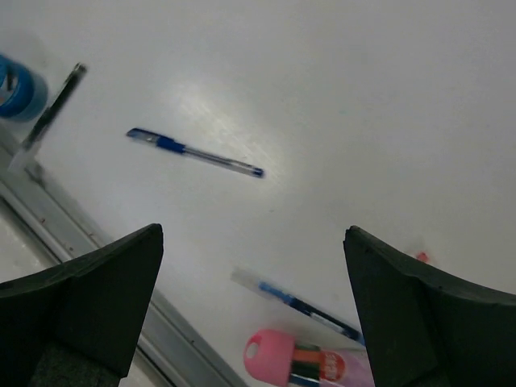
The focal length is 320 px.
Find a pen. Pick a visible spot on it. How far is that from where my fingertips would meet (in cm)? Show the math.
Where the fingertips would meet: at (252, 232), depth ≈ 14.9 cm
Pen: at (162, 141), depth ≈ 32.3 cm
Ahead = object depth − fingertip depth = 32.3 − 14.9 = 17.4 cm
Right of the fingertips ≈ -9.9 cm
Down from the fingertips ≈ -7.0 cm
Total distance = √(ahead² + right² + down²) = √(17.4² + (-9.9)² + (-7.0)²) = 21.2 cm
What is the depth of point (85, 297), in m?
0.09
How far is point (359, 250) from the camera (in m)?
0.12
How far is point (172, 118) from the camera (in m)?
0.33
